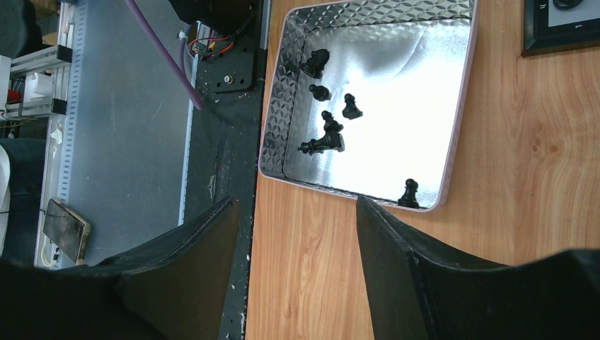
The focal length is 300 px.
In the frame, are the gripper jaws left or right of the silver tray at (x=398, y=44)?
Left

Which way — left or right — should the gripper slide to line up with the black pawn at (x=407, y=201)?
Right

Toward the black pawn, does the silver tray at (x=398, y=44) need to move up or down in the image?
Down

